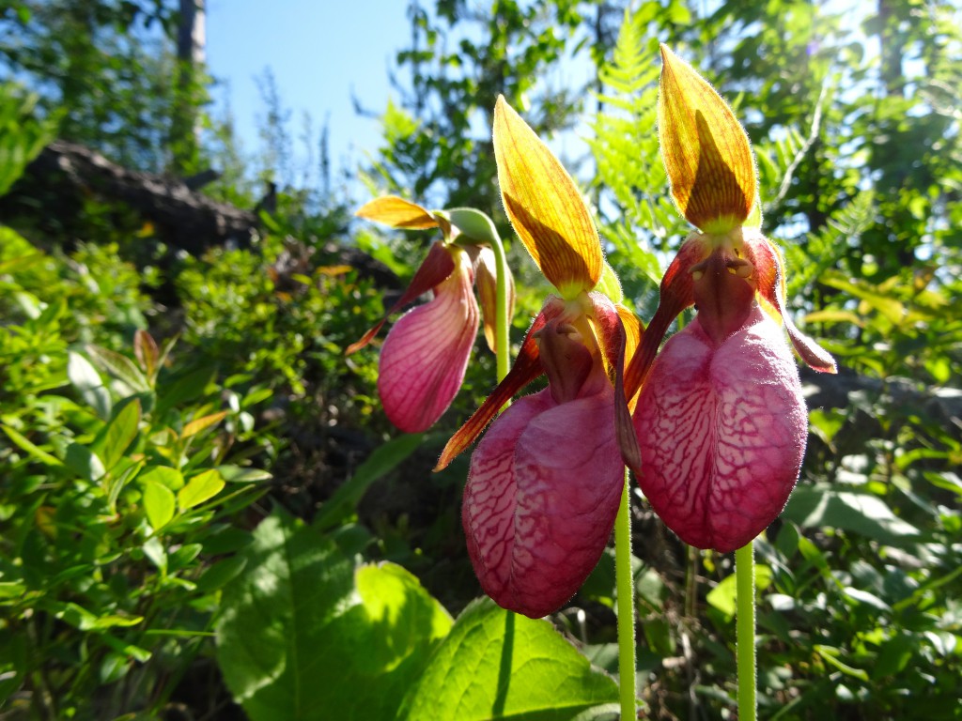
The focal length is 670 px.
**How far is the drooping yellow petal at (545,206) from me, looking through this camera?
[A] 0.141 m
[B] 0.214 m**
A

**camera distance: the hairy stem at (500,311) less than the veined pink petal at (721,434)?
[A] Yes
[B] No**
B

**If I drew a straight line from the pink lady's slipper flower at (557,424) to the veined pink petal at (721,434), how long would it be?
[A] 0.008 m
[B] 0.016 m
[C] 0.031 m**
C

